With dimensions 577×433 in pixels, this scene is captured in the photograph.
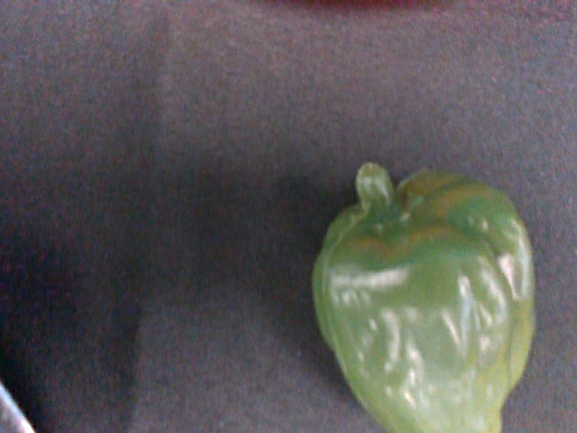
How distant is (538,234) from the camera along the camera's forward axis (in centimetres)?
14.6

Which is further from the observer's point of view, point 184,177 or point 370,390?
point 184,177

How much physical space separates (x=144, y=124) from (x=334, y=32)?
56mm

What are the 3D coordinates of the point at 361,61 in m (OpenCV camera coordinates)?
(0.019, -0.042, 0.147)

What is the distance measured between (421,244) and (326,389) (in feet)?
0.198

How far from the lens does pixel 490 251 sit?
0.107m

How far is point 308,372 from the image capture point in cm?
14.7

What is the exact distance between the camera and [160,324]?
148mm

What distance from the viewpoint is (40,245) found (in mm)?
149

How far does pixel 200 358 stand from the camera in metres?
0.148

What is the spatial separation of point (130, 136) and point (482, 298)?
0.098 metres

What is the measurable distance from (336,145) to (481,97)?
0.132 feet

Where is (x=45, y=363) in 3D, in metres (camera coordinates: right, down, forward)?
(-0.065, 0.039, 0.148)

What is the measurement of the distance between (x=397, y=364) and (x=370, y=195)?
0.035 m

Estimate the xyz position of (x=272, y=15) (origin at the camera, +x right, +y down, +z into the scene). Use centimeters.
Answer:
(-0.4, -5.4, 14.7)

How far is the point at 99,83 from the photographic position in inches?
5.83

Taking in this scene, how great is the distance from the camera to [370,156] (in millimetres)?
147

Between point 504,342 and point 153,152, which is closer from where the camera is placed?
point 504,342

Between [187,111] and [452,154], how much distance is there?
0.236 feet

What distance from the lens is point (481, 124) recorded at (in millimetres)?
146

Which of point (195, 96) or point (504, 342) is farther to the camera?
point (195, 96)
